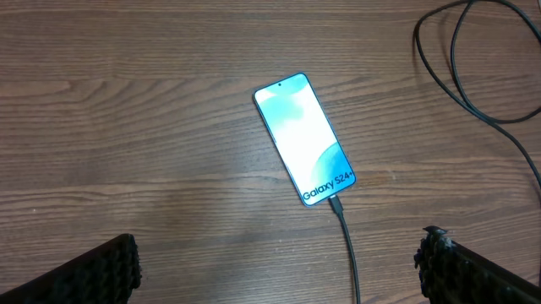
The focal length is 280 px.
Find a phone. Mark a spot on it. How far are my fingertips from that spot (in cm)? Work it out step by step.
Where the fingertips would meet: pixel (268, 249), depth: about 9.5 cm
Phone: pixel (297, 122), depth: about 34.3 cm
Forward = object depth - fingertip depth = 34.3 - 9.5 = 24.8 cm
Right of the fingertips: about 3.4 cm
Down from the fingertips: about -7.1 cm
Total distance = sqrt(forward^2 + right^2 + down^2) = sqrt(24.8^2 + 3.4^2 + (-7.1)^2) = 26.0 cm
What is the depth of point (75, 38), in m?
0.33
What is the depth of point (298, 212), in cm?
33.9
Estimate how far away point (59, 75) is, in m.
0.32
